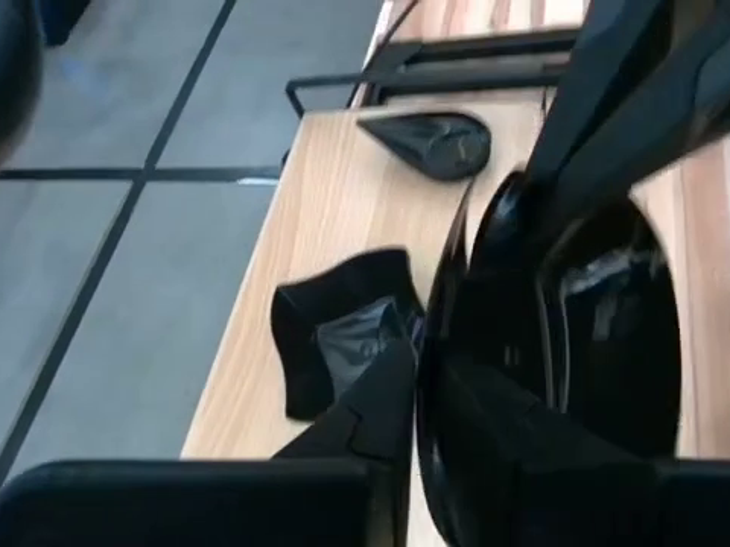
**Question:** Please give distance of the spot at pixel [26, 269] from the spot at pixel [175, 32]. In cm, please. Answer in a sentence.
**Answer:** The direct distance between the spot at pixel [26, 269] and the spot at pixel [175, 32] works out to 145.9 centimetres.

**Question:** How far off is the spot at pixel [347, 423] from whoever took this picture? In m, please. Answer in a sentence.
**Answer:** The depth of the spot at pixel [347, 423] is 0.068 metres.

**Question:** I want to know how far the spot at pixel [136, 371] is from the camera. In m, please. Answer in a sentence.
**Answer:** The estimated depth of the spot at pixel [136, 371] from the camera is 1.680 metres.

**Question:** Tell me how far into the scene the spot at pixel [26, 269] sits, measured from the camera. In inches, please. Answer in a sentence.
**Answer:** The depth of the spot at pixel [26, 269] is 84.0 inches.

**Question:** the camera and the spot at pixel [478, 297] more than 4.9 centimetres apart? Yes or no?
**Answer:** yes

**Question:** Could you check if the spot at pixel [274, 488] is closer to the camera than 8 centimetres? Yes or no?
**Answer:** yes

